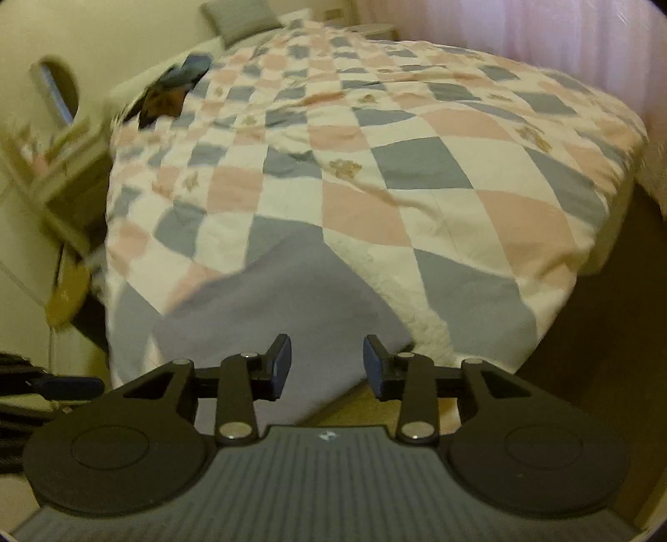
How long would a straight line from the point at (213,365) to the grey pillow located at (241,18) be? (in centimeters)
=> 209 centimeters
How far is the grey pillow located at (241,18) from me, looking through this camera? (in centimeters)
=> 144 centimeters
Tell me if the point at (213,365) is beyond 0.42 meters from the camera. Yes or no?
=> no
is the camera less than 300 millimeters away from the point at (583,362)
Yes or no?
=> no
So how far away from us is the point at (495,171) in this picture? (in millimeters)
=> 420 millimeters
